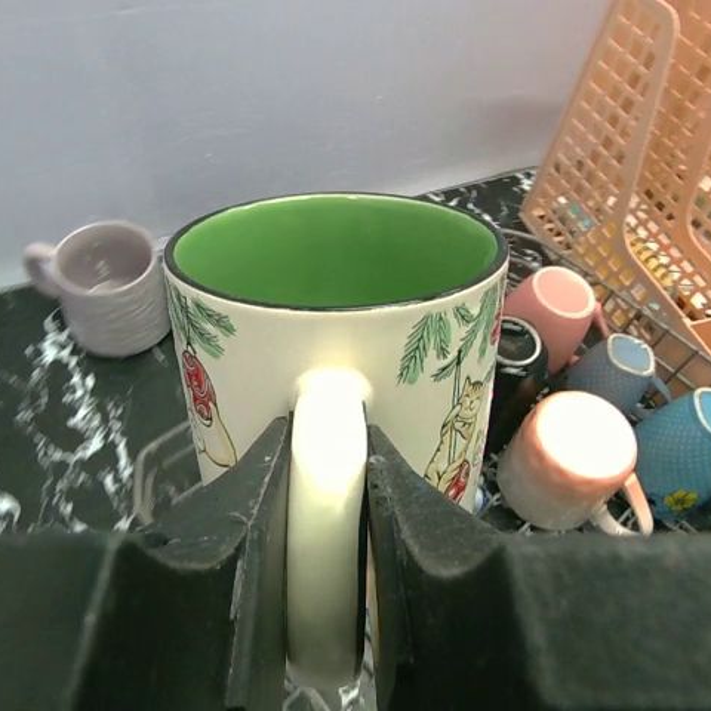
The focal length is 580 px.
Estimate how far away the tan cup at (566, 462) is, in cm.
43.8
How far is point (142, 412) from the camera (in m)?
0.52
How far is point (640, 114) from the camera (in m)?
0.52
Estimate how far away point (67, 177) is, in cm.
55.2
